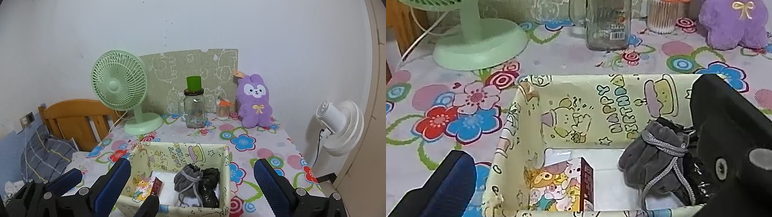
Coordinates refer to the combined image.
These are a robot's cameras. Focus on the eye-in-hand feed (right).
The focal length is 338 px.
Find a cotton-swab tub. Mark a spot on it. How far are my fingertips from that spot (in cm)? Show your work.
Where the fingertips would meet: pixel (606, 147), depth ≈ 13.1 cm
Cotton-swab tub: pixel (667, 14), depth ≈ 60.5 cm
Ahead = object depth - fingertip depth = 60.5 - 13.1 = 47.4 cm
Right of the fingertips ≈ 11.0 cm
Down from the fingertips ≈ -11.8 cm
Total distance = sqrt(ahead^2 + right^2 + down^2) = sqrt(47.4^2 + 11.0^2 + (-11.8)^2) = 50.1 cm
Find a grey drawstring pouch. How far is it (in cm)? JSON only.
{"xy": [656, 153], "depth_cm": 27.0}
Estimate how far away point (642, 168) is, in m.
0.267
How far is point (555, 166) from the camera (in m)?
0.271
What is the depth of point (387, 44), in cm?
65.4
